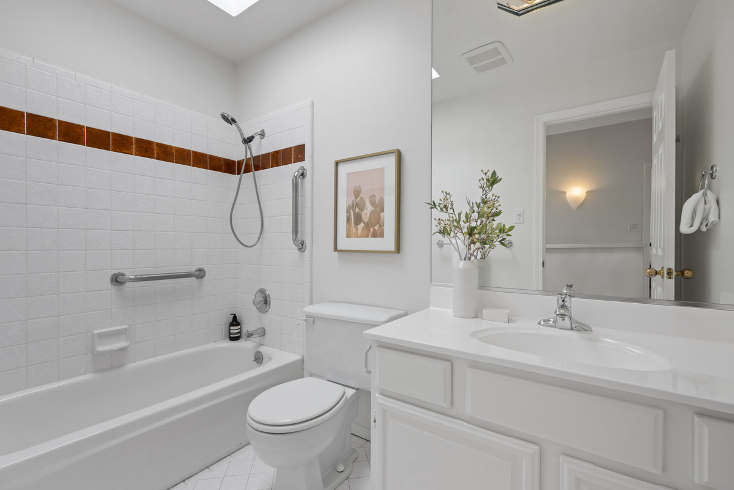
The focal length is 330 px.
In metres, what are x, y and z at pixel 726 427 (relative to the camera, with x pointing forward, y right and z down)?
(0.62, 0.67, 0.34)

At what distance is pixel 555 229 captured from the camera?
127 cm

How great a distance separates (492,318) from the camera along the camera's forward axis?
1261mm

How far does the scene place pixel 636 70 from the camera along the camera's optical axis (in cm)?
110

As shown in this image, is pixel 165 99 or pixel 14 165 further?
pixel 165 99

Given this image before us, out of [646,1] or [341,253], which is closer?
[646,1]

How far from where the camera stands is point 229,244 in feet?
8.13

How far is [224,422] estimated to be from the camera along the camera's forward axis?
1.71 metres

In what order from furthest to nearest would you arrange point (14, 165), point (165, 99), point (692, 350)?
point (165, 99)
point (14, 165)
point (692, 350)

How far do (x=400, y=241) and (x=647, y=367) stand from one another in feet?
3.45

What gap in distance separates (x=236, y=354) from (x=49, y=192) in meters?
1.40

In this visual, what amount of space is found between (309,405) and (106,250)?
146 centimetres

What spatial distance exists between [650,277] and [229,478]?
1.95 m

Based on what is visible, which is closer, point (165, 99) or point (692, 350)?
point (692, 350)

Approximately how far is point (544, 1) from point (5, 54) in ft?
7.79

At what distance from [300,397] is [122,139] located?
1.76 m

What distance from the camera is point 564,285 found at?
4.09ft

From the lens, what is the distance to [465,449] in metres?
0.92

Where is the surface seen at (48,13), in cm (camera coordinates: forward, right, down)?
(168, -161, -117)

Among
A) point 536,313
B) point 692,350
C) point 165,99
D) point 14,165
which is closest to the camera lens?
point 692,350

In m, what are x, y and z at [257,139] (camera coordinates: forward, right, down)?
(2.37, -0.78, -0.75)

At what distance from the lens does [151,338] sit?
2.05 meters

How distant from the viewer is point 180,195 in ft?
7.20
